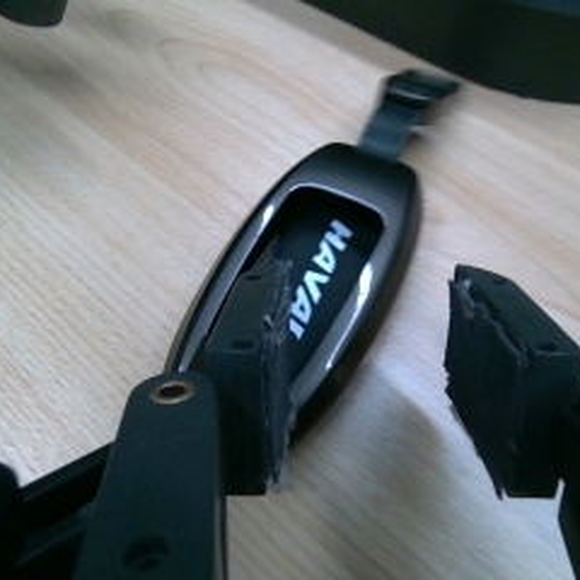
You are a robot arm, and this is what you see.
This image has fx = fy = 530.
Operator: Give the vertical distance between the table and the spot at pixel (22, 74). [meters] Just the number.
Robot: 0.000
